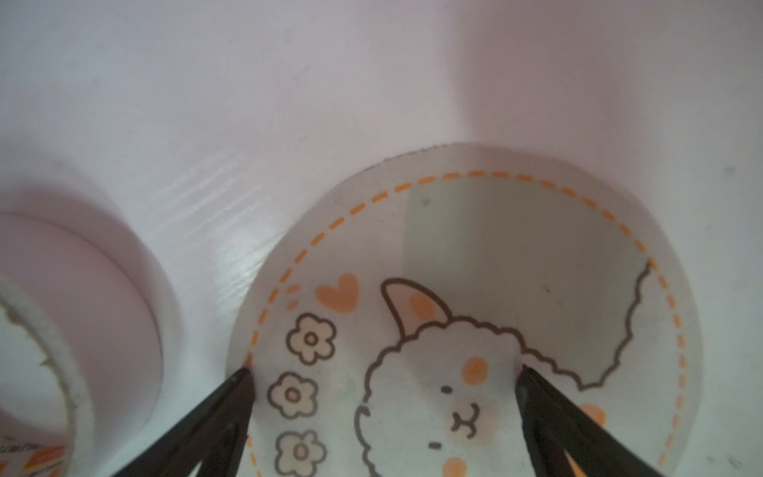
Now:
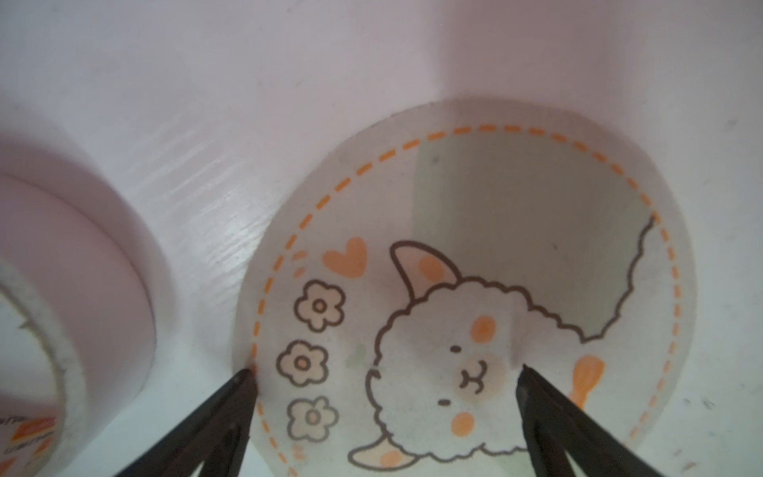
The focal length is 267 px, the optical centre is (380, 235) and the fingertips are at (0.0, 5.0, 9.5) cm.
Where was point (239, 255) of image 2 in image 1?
[237, 287]
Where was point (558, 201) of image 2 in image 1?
[549, 244]
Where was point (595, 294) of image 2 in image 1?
[592, 340]
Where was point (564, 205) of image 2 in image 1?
[555, 249]
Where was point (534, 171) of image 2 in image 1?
[524, 215]
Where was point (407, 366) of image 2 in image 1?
[397, 405]
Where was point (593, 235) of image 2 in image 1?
[586, 280]
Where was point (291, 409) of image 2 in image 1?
[280, 442]
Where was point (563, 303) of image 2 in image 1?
[558, 347]
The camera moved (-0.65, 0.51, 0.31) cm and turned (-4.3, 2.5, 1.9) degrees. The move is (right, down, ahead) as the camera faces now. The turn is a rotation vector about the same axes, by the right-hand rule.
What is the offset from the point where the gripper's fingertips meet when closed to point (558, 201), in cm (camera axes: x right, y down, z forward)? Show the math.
Match in image 1: (549, 244)
Lens distortion: small
Corrected for the turn = (549, 244) rotated by (4.3, -2.5, -1.9) degrees = (533, 219)
Shift in x = 533 - 558 = -25 px
Pixels from centre = 533 - 380 = 153 px
Depth = (focal length * move right - pixels from centre * move ahead) / shift = (267 * (-0.65) - 153 * 0.31) / (-25) = (-173.55 - 47.43) / (-25) = -220.98 / (-25) = 8.8 cm
Right of the camera = (x - centre x) * depth / focal length = (558 - 380) * 8.8 / 267 = 5.9 cm
Down from the camera = (y - centre y) * depth / focal length = (201 - 235) * 8.8 / 267 = -1.1 cm
From the fingertips = (right, down, depth) - fingertips = (5.9, -1.1, 8.8) - (0.0, 5.0, 9.5) = (5.9, -6.1, -0.7) cm
Is that point where the fingertips would close? no
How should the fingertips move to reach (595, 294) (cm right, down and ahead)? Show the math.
Match in image 1: (592, 340)
Lens distortion: small
Corrected for the turn = (592, 340) rotated by (4.3, -2.5, -1.9) degrees = (572, 308)
Shift in x = 572 - 595 = -23 px
Pixels from centre = 572 - 380 = 192 px
Depth = (focal length * move right - pixels from centre * move ahead) / shift = (267 * (-0.65) - 192 * 0.31) / (-23) = (-173.55 - 59.52) / (-23) = -233.07 / (-23) = 10.1 cm
Right of the camera ~ 8.1 cm
Down from the camera ~ 2.1 cm
From the fingertips = (right, down, depth) - fingertips = (8.1, 2.1, 10.1) - (0.0, 5.0, 9.5) = (8.1, -2.9, 0.6) cm
Is that point where the fingertips would close? no
